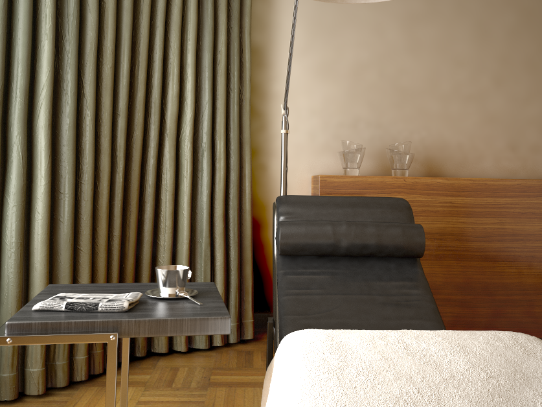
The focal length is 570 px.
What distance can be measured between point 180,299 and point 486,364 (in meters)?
0.82

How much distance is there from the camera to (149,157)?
2.74m

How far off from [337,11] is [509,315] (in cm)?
194

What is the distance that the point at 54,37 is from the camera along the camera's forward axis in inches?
89.5

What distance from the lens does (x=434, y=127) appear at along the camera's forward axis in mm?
3376

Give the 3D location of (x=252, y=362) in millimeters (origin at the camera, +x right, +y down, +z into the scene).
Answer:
(-85, 748, 2789)

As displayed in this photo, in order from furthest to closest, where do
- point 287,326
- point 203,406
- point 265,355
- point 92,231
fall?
1. point 265,355
2. point 92,231
3. point 203,406
4. point 287,326

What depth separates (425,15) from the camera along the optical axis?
11.0 feet

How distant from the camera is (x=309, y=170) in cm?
336

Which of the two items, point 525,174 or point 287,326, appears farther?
point 525,174

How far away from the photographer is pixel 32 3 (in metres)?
2.21

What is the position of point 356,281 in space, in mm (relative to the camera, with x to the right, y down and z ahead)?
(316, 286, 2140)

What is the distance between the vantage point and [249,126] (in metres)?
3.11

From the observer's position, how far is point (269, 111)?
3.34 m

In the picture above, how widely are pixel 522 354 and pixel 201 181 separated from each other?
77.6 inches

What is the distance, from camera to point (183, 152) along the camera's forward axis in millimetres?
2854

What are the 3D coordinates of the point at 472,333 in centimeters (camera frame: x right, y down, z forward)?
(46, 30, 134)

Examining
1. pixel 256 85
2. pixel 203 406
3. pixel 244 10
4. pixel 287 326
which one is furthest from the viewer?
pixel 256 85

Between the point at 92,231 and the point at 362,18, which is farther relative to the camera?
the point at 362,18

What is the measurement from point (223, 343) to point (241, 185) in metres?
0.82

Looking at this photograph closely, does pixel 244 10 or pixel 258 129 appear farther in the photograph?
pixel 258 129

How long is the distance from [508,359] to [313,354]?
0.40 metres

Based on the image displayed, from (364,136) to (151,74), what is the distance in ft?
4.35
